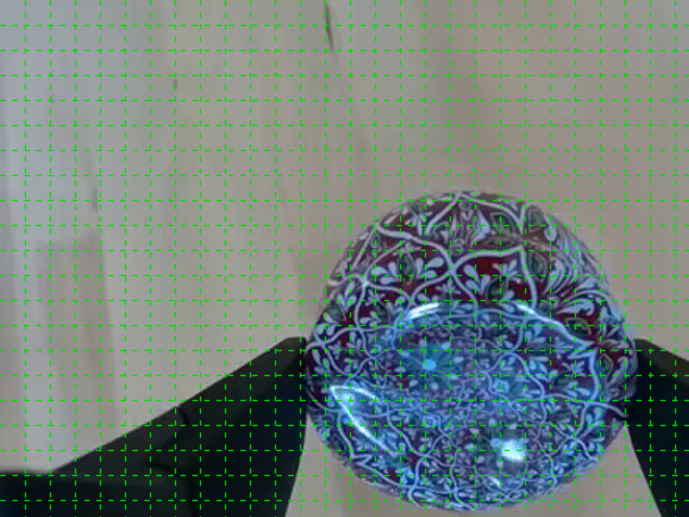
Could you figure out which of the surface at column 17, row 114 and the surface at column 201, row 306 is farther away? surface at column 17, row 114
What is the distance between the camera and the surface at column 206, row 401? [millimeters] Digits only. 79
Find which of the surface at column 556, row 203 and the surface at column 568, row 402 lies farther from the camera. surface at column 556, row 203
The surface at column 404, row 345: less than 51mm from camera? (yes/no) No.
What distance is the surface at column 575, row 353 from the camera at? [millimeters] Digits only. 90
